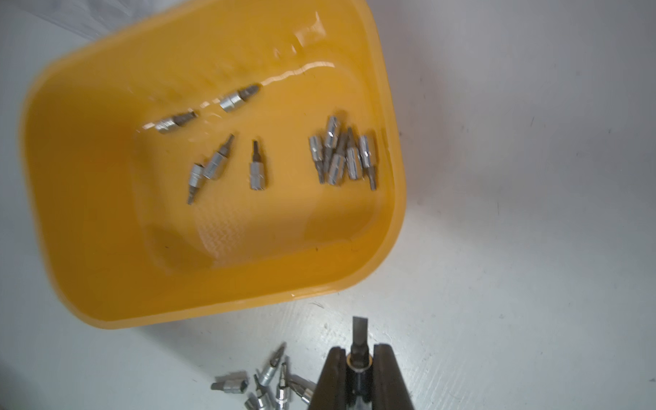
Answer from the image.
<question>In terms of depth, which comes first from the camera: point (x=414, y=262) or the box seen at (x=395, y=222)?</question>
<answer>The box seen at (x=395, y=222) is closest.</answer>
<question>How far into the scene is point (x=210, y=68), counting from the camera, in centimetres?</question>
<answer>Maybe 18.3 cm.</answer>
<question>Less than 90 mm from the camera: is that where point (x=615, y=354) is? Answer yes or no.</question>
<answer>No</answer>
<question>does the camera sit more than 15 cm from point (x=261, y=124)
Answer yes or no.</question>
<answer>Yes</answer>
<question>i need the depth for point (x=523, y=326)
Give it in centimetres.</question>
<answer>16.9 cm.</answer>
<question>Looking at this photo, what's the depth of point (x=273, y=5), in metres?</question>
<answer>0.146 m from the camera.</answer>
